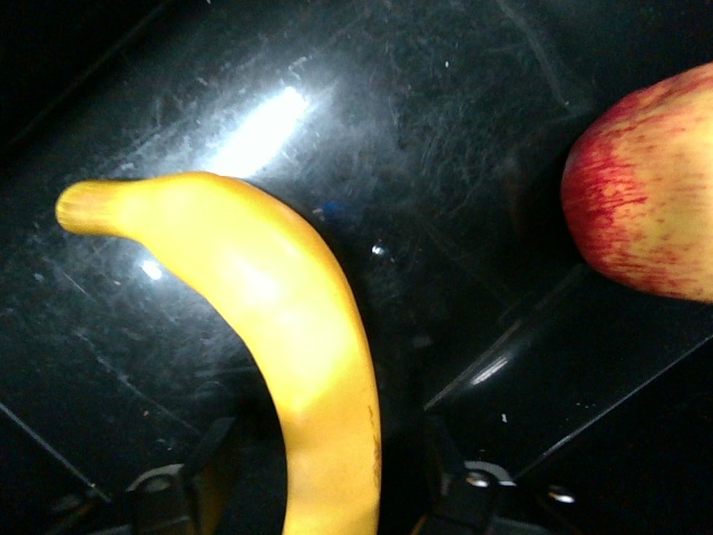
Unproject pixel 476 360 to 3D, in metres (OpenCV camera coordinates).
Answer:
(0.045, 0.034, 0.168)

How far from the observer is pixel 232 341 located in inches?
6.40

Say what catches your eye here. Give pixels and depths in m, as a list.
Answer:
- apple [652,188]: 0.107 m
- banana [279,290]: 0.123 m
- black box [446,134]: 0.152 m

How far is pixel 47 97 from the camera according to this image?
13.7 cm

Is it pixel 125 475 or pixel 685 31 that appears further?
pixel 125 475

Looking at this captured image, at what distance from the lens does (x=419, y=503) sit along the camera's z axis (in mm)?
180

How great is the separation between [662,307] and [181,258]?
17.6cm

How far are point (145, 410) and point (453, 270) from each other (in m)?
0.13

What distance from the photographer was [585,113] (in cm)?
15.3

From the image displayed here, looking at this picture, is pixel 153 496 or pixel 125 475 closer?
pixel 153 496

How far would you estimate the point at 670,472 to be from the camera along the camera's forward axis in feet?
0.48

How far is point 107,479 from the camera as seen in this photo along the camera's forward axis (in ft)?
0.56

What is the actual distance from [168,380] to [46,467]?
6.0cm

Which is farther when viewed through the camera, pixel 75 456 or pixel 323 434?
pixel 75 456

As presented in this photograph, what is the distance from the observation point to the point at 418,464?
176 mm

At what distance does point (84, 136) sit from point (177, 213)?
2.16 inches

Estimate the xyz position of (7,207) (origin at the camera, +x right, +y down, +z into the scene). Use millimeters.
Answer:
(-123, -23, 149)

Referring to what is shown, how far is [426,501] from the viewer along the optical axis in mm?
179
